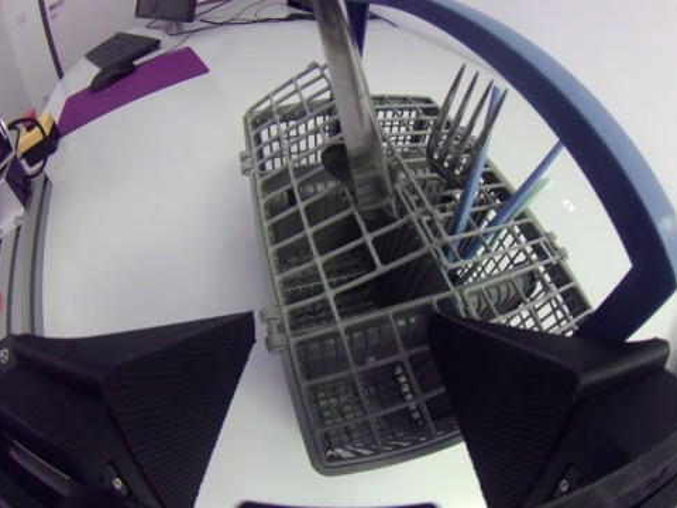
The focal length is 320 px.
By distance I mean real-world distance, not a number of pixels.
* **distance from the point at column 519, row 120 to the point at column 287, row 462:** 58.6cm
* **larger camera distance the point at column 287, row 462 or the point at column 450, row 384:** The point at column 287, row 462
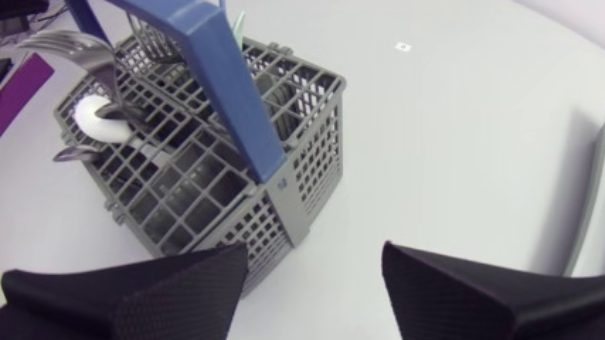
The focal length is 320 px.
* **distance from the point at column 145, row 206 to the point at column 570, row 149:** 40.2cm
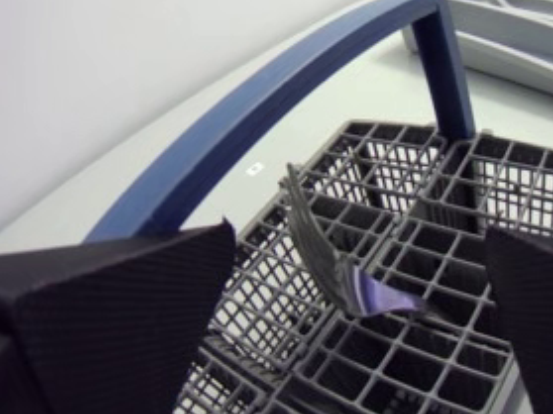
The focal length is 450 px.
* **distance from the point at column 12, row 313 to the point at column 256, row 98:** 9.2cm
